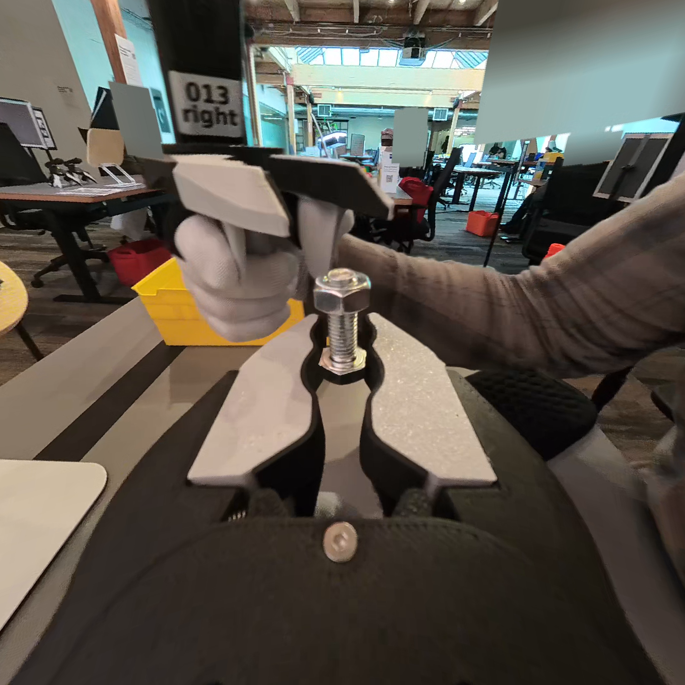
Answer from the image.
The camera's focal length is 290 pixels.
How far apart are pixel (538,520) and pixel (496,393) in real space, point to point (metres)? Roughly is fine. 0.35 metres
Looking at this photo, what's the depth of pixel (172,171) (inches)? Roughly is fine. Depth: 4 inches.
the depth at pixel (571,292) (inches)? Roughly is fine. About 10 inches from the camera.
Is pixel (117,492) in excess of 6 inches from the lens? nope
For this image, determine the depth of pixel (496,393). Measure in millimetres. Looks like 364 millimetres.
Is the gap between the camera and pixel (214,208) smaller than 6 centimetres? nope
